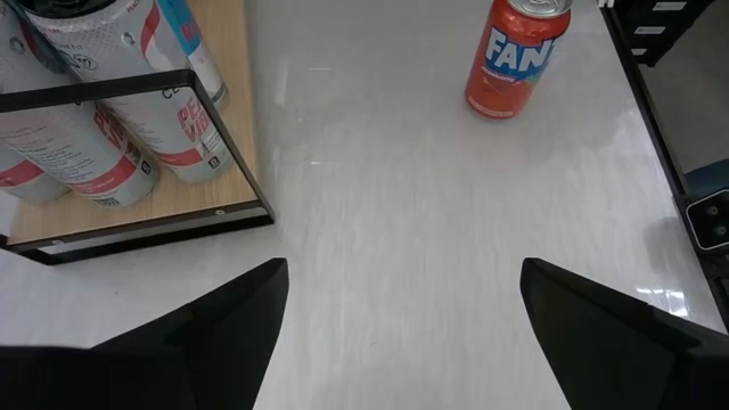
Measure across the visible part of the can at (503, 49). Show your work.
Real size ≈ 6.1 cm
Endpoints: (479, 42), (547, 64)
Size in the image = √((547 - 479)² + (64 - 42)²) = 71 px
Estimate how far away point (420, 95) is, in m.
0.402
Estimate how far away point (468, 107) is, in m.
0.395
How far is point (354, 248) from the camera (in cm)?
32.7
